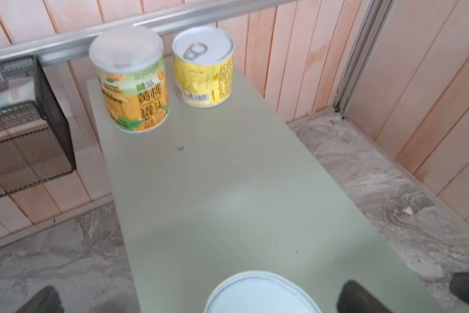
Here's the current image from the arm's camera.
(1) Quick one: fingertip distance to the orange-label can?
(a) 44.9 cm
(b) 23.3 cm
Solution: b
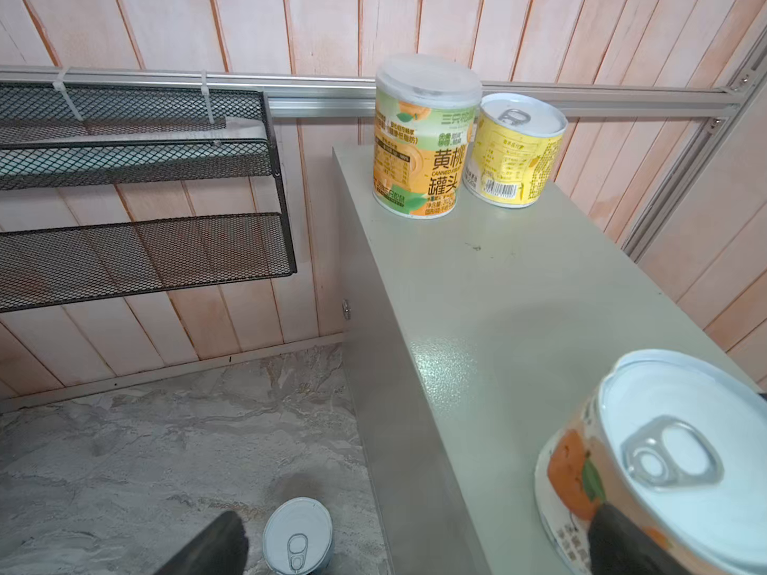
(2) Quick one: fingertip distance to the orange-labelled can at (699, 480)?
(a) 9.3 cm
(b) 4.6 cm
Solution: a
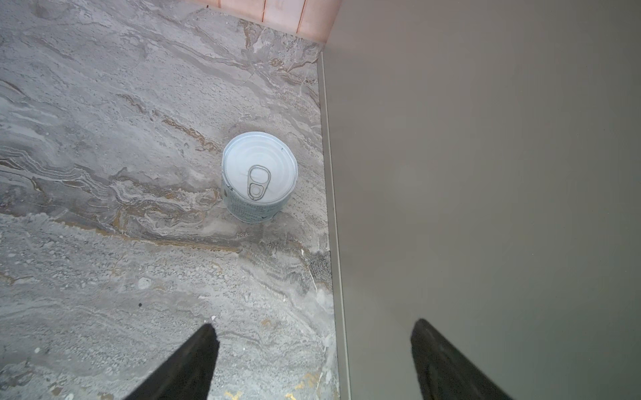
(3) Quick one: fingertip distance to the pale blue-white can at (259, 176)?
(a) 15.7 cm
(b) 5.8 cm
(c) 3.6 cm
(d) 9.6 cm
Solution: a
